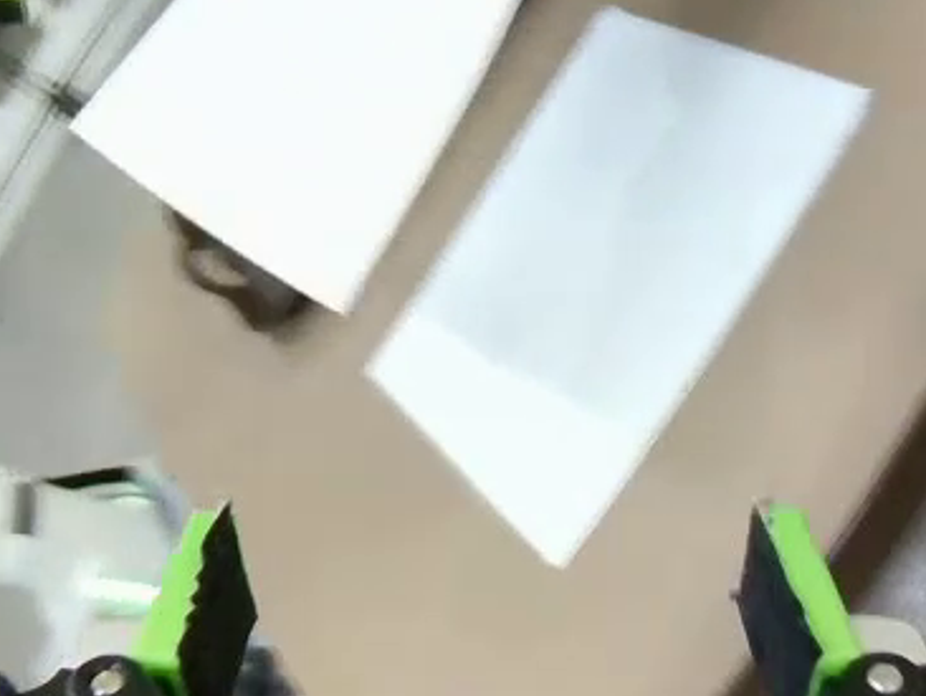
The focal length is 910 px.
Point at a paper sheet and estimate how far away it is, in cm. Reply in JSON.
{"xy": [590, 287], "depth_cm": 51.6}
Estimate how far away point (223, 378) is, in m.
0.72
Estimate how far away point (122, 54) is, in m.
3.88
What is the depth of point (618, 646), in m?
0.41
